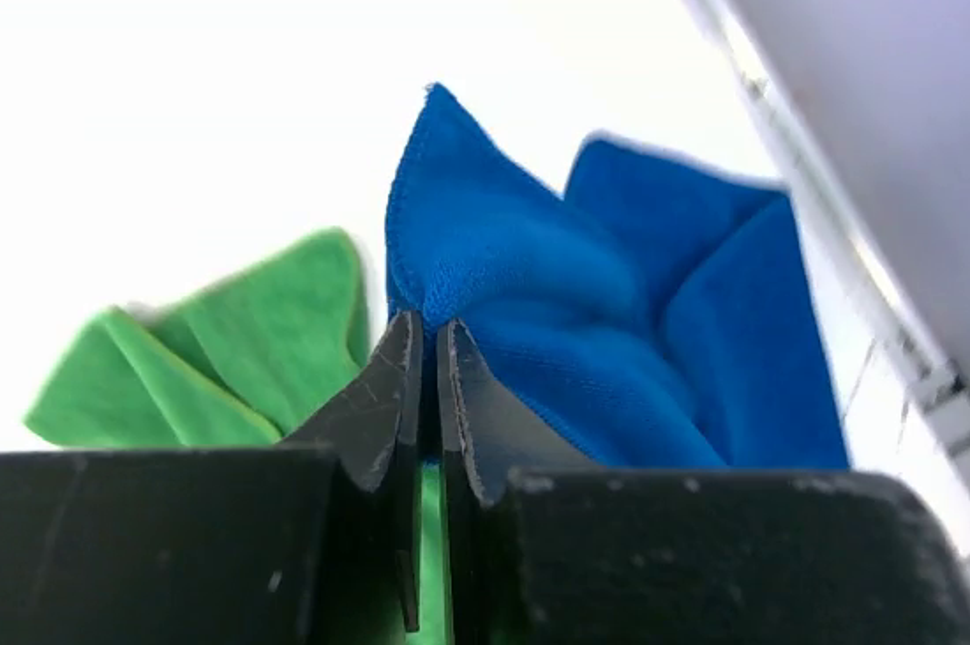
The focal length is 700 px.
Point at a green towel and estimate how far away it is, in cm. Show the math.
Location: (230, 367)
Endpoints: (36, 432), (366, 311)
Apparent size = √((366 - 36)² + (432 - 311)²) = 351 px
Real size ≈ 18.5 cm
Depth = focal length · real size / apparent size = 700 · 18.5 / 351 = 36.9 cm
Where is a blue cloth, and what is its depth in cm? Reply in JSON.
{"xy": [695, 249], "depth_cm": 39.6}
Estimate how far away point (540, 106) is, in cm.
40.8
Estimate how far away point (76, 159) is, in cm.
40.2
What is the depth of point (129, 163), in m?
0.402
